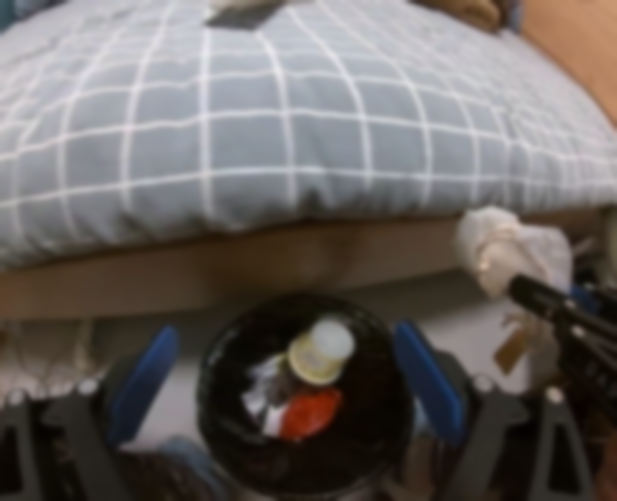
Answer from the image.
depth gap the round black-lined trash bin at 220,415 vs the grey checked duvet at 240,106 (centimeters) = 16
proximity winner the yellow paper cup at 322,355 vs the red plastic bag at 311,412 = yellow paper cup
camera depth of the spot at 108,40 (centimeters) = 18
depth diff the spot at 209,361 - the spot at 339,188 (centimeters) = 15
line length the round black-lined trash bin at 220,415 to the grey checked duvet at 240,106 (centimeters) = 35
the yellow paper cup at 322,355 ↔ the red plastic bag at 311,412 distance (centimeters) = 15
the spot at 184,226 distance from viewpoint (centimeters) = 16
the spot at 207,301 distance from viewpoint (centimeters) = 34
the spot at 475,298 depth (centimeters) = 72
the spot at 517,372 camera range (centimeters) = 65
